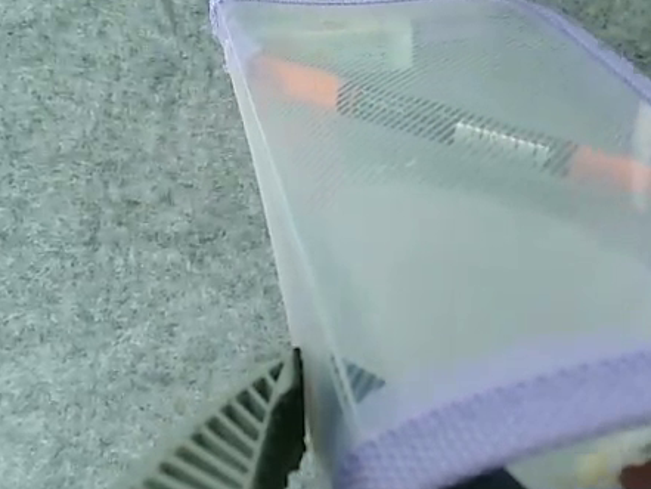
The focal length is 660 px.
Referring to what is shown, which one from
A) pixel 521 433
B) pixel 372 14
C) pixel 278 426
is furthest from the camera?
pixel 372 14

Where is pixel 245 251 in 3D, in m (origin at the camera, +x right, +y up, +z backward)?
(-0.031, -0.003, -0.264)

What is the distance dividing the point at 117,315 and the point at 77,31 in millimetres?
109

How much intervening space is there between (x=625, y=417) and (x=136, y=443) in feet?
0.722

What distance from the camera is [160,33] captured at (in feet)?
0.862

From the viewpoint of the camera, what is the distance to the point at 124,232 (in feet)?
0.863

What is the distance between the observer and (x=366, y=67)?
220mm

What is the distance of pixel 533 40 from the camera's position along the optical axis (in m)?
0.237

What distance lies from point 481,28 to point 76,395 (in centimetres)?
20.6

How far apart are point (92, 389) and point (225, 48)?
0.141m

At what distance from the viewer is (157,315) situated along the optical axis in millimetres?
264

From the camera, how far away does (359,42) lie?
0.770ft

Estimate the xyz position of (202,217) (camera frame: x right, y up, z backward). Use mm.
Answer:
(-48, 10, -264)

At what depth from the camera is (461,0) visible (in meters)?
0.265

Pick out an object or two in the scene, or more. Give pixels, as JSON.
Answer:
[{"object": "orange pen", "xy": [465, 130]}, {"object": "pouch", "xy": [481, 250]}]

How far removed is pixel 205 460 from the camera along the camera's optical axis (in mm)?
99

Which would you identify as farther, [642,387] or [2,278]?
[2,278]

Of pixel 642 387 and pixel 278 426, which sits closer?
pixel 642 387
